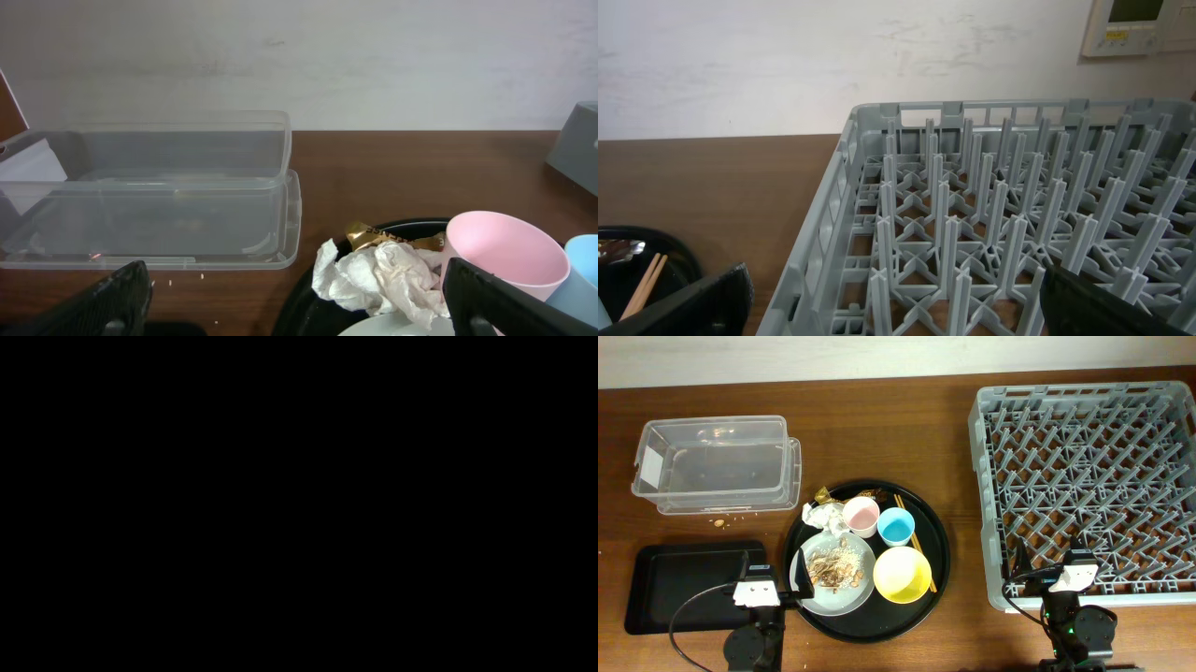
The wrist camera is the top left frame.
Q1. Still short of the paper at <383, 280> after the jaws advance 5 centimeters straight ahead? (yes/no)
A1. yes

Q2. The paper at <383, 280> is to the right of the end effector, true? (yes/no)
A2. yes

